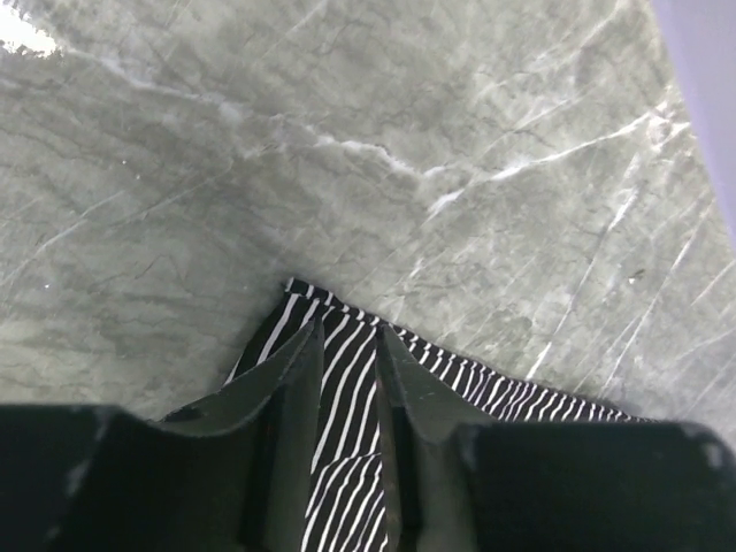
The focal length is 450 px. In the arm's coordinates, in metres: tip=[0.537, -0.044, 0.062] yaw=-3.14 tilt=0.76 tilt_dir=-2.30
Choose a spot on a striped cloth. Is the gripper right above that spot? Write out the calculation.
Striped cloth: pixel (346, 511)
Spot straight below the gripper: (296, 291)
Offset right in the image ≈ 0.024 m
Offset up in the image ≈ -0.133 m
Image right, in the arm's axes = (cos(yaw), sin(yaw)) = (cos(-3.14), sin(-3.14)) = (-1.000, -0.002)
Image up, in the arm's axes = (-sin(yaw), cos(yaw)) = (0.002, -1.000)
Move = offset right × image right + offset up × image up = 0.024 × (-1.000, -0.002) + (-0.133) × (0.002, -1.000) = (-0.024, 0.133) m
New position = tip + move = (0.537, -0.044) + (-0.024, 0.133) = (0.513, 0.089) m
Distance to move = √((-0.024)² + 0.133²) = 0.135 m
Lined up (within 0.02 m)? 0.135 ≥ 0.02, so no
